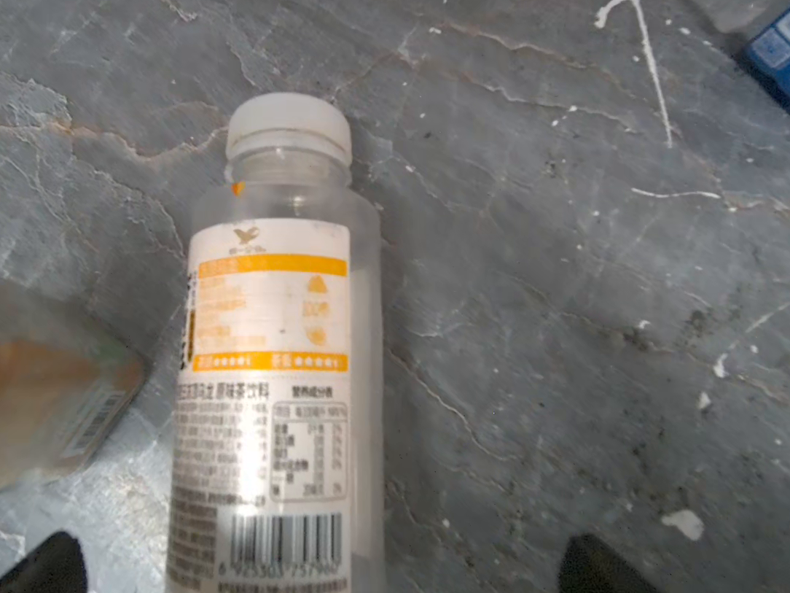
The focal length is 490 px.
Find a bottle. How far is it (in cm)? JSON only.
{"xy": [276, 543], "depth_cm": 10.9}
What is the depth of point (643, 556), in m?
0.159
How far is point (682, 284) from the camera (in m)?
0.179
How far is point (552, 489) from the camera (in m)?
0.163
